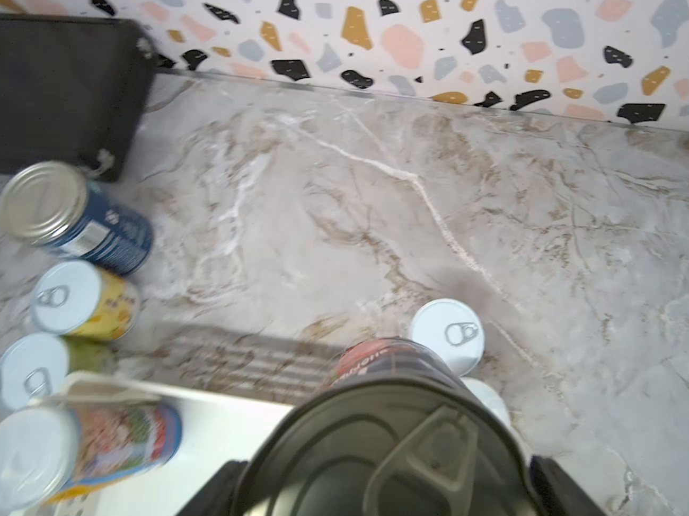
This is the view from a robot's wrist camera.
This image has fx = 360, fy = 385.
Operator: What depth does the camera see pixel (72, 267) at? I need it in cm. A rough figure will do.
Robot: 43 cm from the camera.
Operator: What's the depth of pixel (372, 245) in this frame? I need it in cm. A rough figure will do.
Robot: Maybe 45 cm.
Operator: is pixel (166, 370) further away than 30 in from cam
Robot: No
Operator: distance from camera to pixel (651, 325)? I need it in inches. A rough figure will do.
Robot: Depth: 14 in.
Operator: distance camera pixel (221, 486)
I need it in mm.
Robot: Depth: 85 mm.
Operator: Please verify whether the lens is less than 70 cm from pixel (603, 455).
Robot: Yes
